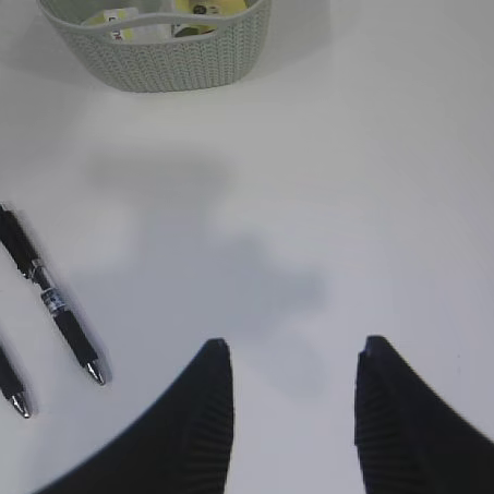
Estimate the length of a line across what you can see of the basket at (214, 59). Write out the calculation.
True size ≈ 12.8 cm
Edges: (69, 46), (262, 46)
Apparent size = 262 - 69 = 193 px
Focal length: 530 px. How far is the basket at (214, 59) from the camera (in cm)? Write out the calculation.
Distance = focal length * true size / apparent size = 530 * 12.8 / 193 = 35.2 cm
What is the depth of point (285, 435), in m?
0.345
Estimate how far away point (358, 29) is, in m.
0.441
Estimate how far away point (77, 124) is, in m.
0.404
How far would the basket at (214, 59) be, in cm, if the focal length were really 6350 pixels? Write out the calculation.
Distance = focal length * true size / apparent size = 6350 * 12.8 / 193 = 421.1 cm
